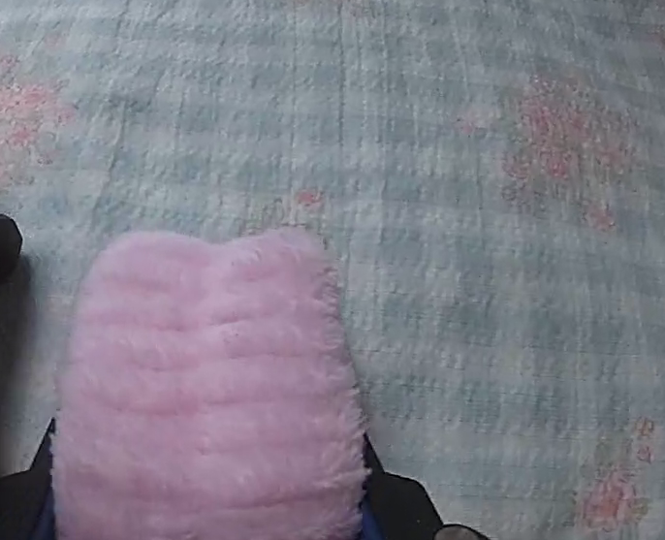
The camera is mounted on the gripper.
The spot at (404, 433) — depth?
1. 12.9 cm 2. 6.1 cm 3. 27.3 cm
1
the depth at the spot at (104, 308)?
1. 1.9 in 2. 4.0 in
2
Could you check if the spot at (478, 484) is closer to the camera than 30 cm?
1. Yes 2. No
1
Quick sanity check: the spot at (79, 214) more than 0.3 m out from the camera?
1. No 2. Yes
1
